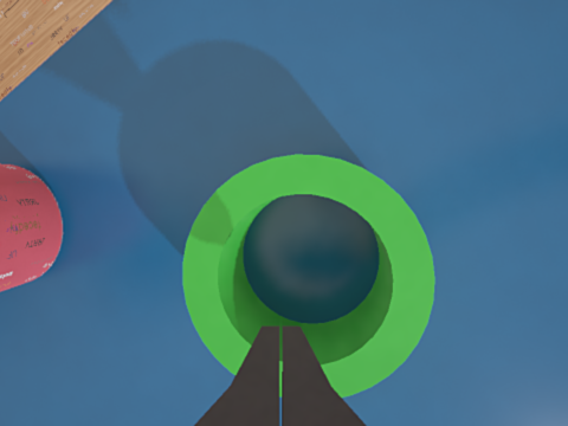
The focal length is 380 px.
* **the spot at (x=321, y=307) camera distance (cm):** 21
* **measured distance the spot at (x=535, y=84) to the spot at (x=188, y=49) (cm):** 18
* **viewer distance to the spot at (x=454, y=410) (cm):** 21
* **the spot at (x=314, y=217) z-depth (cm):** 21
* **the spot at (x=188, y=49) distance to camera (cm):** 21
